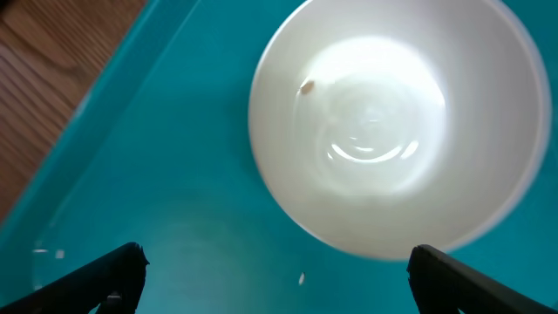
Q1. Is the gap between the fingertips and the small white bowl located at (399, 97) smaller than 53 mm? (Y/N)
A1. N

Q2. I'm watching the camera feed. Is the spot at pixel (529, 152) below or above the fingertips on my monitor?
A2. above

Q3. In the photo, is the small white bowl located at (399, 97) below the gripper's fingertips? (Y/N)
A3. N

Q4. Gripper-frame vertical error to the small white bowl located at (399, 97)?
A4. up by 35 mm

